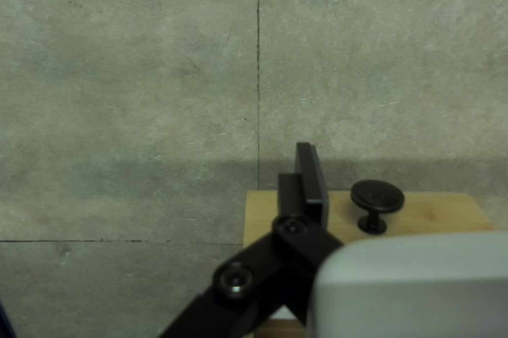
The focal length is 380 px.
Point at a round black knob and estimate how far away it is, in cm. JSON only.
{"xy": [377, 197], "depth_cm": 22.2}
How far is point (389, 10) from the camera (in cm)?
29.3
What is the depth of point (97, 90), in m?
0.326
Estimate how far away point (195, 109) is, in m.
0.334
